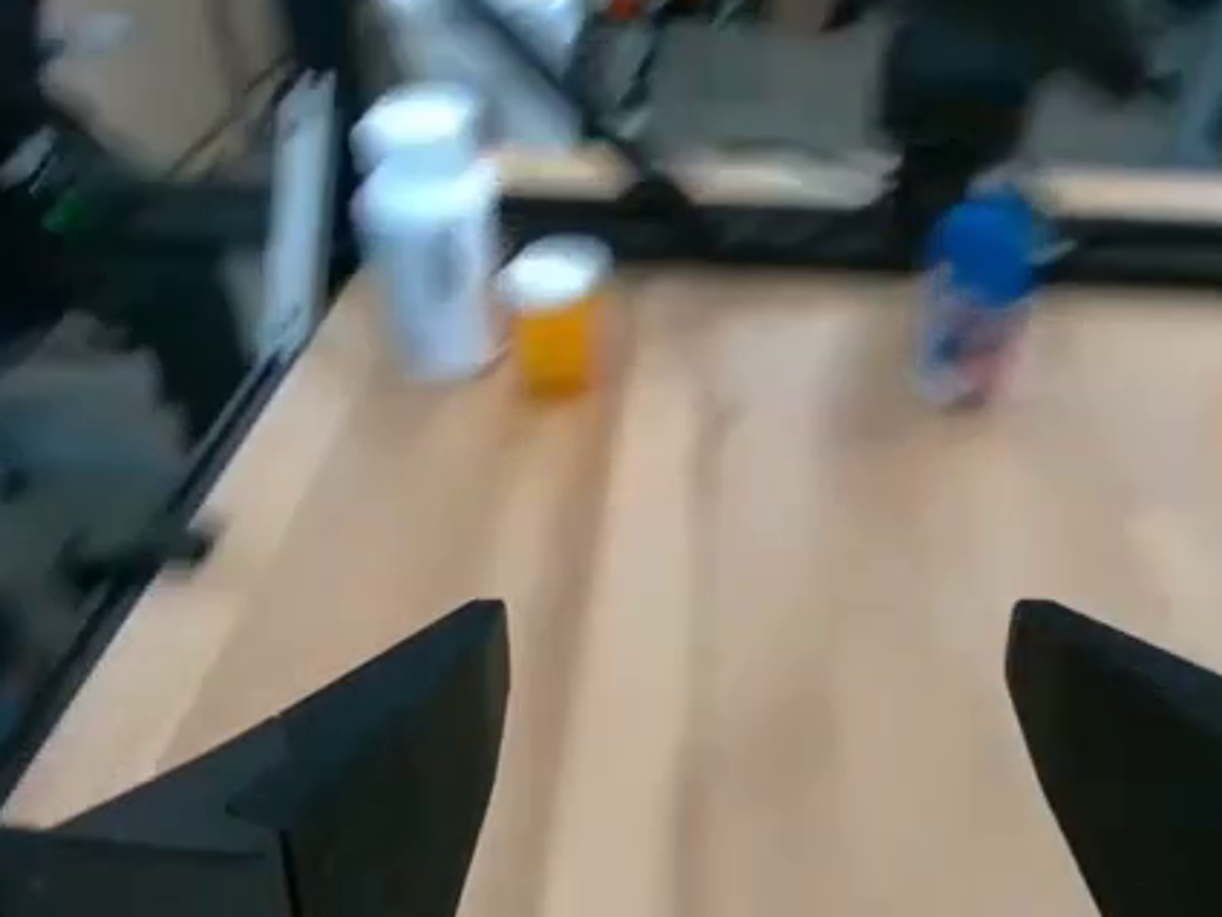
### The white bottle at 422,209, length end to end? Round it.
0.14 meters

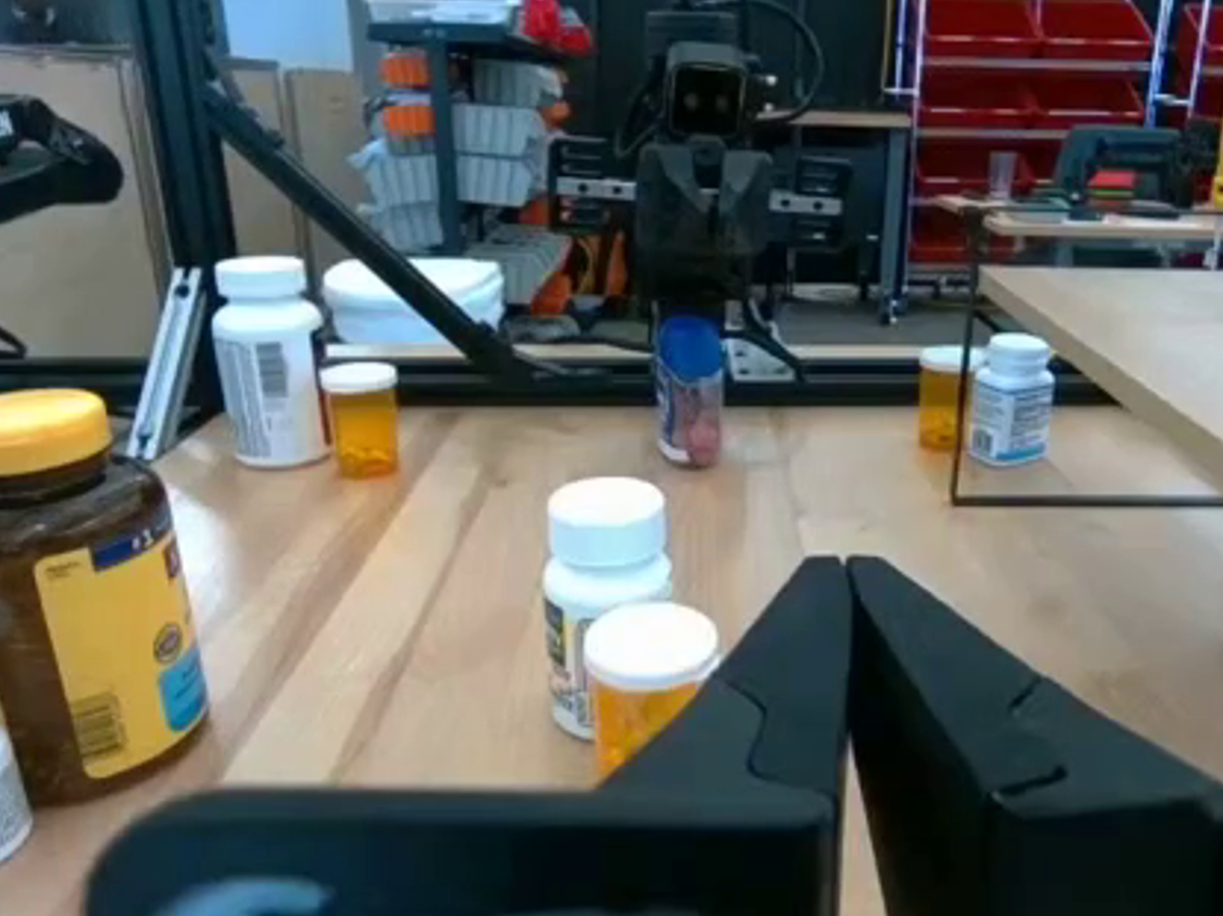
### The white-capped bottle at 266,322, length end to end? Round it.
0.13 meters

